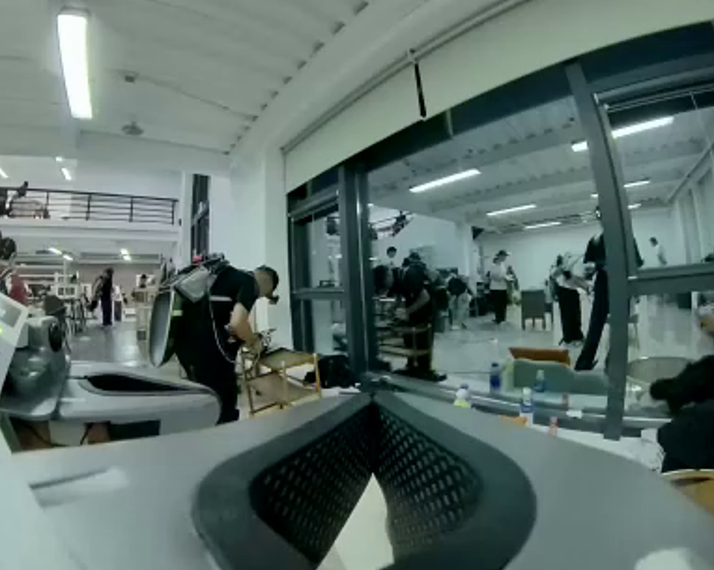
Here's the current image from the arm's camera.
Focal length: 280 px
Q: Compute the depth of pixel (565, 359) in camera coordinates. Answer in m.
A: 1.493
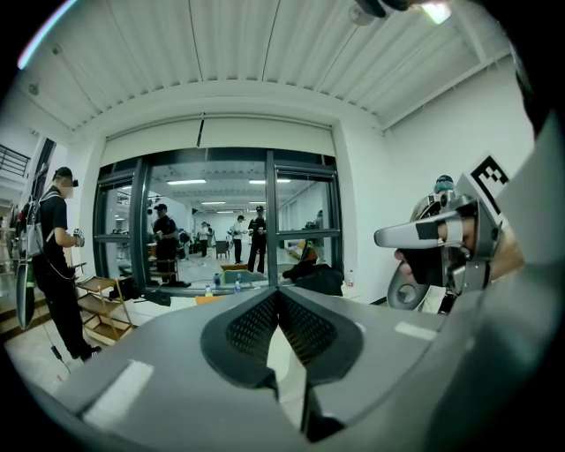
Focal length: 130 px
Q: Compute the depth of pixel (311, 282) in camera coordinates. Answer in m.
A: 1.314
